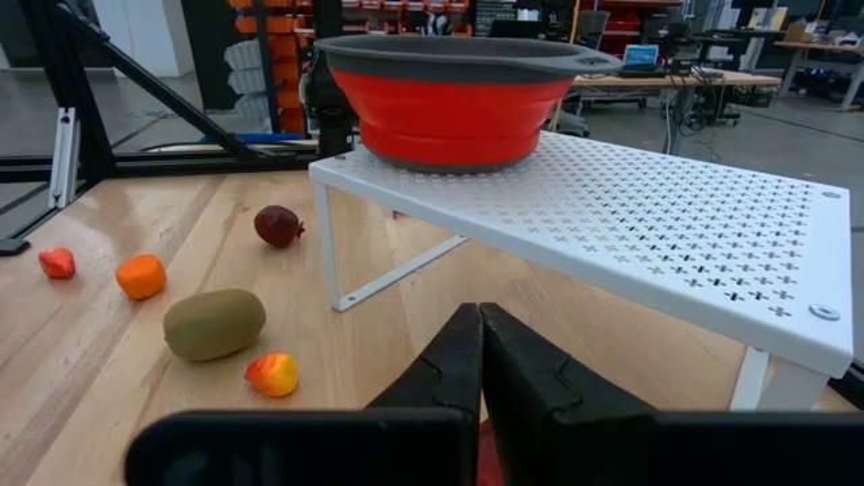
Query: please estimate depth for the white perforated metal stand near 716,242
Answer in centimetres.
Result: 22
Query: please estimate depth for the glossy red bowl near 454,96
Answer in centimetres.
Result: 25
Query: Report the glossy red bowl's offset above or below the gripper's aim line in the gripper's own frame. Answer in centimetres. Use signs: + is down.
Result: -5
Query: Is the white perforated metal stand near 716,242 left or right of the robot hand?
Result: right
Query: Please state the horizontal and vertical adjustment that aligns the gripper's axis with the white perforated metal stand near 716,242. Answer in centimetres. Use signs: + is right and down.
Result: [13, 2]
